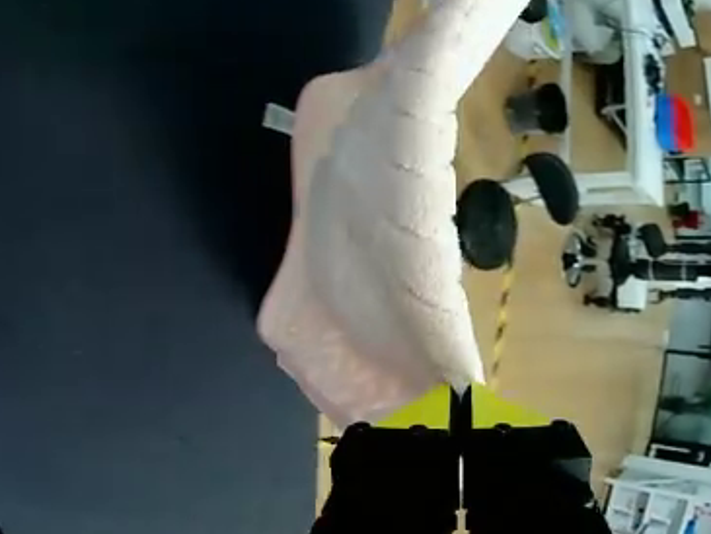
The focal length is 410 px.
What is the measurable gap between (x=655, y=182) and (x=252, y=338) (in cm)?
164.1

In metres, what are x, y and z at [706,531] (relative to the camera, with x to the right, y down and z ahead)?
(2.531, 2.233, 1.831)

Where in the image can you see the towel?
[388,191]

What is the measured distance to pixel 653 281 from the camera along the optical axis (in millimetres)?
2104

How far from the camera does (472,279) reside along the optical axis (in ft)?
5.635

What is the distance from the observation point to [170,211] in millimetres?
412

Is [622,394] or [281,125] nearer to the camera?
[281,125]

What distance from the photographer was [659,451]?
318.2 centimetres

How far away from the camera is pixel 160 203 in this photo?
0.405 meters

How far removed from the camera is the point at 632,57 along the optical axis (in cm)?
123.9

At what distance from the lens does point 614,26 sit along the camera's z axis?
1.772 metres

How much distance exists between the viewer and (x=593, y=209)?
7.407ft

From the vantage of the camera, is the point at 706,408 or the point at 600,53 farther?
the point at 706,408

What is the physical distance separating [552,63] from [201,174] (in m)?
2.224

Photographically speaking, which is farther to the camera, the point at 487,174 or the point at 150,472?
the point at 487,174

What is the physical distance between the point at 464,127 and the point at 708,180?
2.594 metres

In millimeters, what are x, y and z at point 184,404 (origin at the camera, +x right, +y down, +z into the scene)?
(-205, 154, 425)

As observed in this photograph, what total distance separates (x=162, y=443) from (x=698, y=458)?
4.666 m
